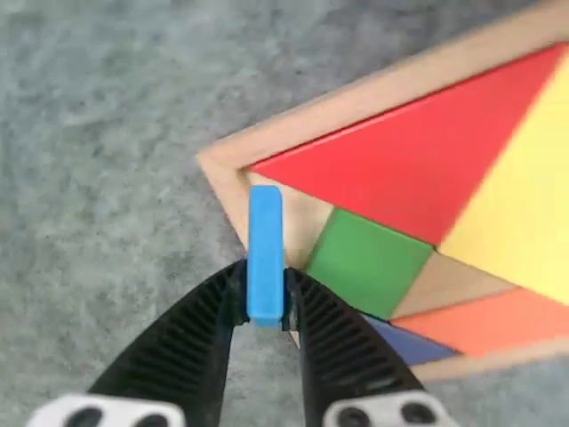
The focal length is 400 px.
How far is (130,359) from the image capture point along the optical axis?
0.282ft

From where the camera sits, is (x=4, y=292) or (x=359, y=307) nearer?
(x=359, y=307)

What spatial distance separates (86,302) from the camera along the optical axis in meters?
0.174

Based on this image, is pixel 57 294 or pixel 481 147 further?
pixel 57 294

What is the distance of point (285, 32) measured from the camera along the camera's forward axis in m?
0.121

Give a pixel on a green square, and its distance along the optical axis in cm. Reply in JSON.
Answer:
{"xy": [367, 263], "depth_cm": 14.5}

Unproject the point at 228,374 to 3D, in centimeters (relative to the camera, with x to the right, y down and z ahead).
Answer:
(-3.0, 7.4, 18.7)

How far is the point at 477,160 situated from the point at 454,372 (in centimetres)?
9.4

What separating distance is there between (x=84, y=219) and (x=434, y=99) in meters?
0.132

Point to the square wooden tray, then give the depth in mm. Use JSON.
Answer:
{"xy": [356, 107], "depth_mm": 122}

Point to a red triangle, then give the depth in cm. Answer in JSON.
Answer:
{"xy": [418, 159], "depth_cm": 12.6}

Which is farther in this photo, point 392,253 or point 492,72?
point 392,253

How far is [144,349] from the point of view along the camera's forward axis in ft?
0.292

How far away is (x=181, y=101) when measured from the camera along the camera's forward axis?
132mm

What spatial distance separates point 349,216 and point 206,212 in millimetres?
53

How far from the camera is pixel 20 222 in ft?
0.518

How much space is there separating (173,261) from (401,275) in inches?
3.49

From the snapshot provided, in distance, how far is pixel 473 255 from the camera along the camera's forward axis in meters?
0.140

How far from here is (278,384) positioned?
0.188 meters

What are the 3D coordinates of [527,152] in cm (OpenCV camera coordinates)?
(7.1, -1.9, 12.3)
